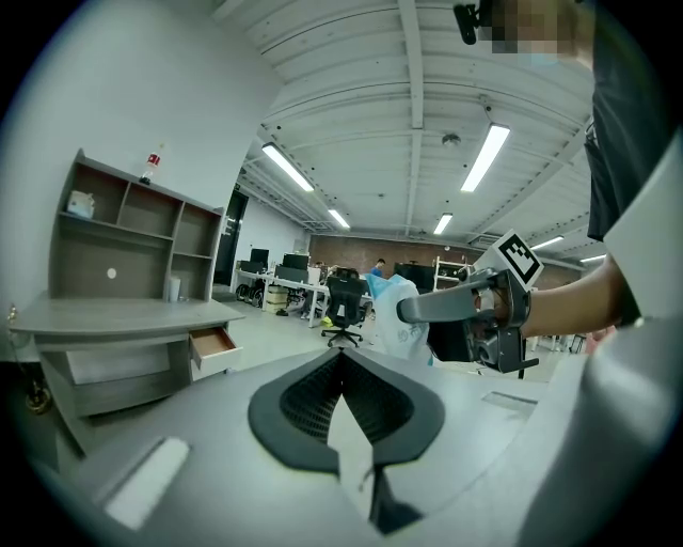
The drawer near (212, 345) is how far from the point at (347, 322)?
[1] 1.72 m
[2] 2.56 m
Answer: 1
The point at (301, 220) is how far from the point at (304, 183)?
[1] 1.38 m
[2] 4.47 m
[3] 8.05 m
[4] 2.48 m
Answer: 4
The point at (292, 270) is how far from the point at (459, 198)?
[1] 3.60 m
[2] 12.80 m
[3] 6.79 m
[4] 24.15 m
Answer: 1
